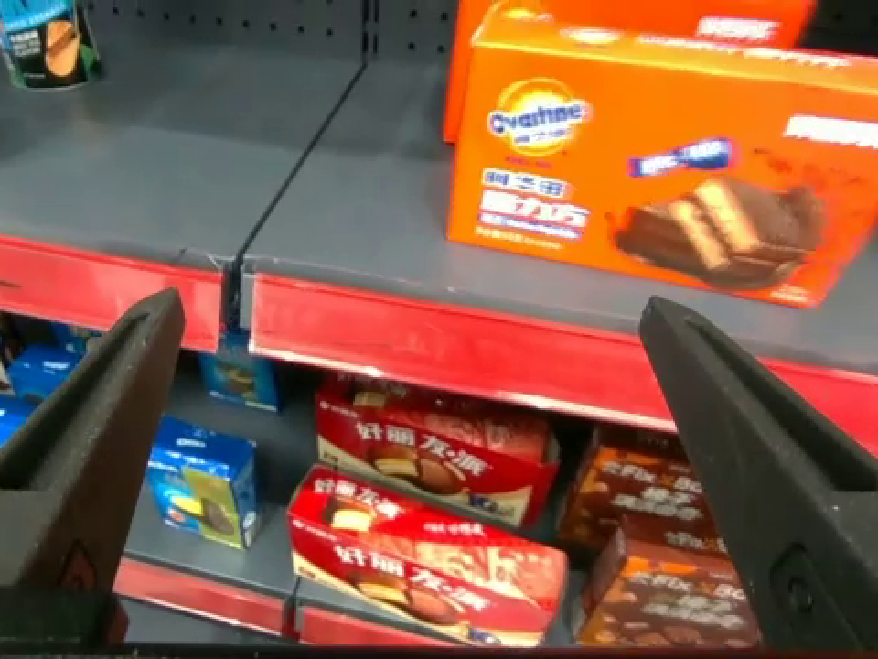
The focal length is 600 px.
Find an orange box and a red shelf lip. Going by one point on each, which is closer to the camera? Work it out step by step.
Orange box: at (675, 158), depth ~ 25.7 cm
Red shelf lip: at (41, 280), depth ~ 32.6 cm
Depths: 25.7 < 32.6
Closer: orange box
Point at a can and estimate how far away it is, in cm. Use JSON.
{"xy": [41, 26], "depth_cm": 41.6}
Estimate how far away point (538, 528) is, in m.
0.667
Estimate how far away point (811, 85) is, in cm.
22.4
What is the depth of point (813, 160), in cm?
24.1
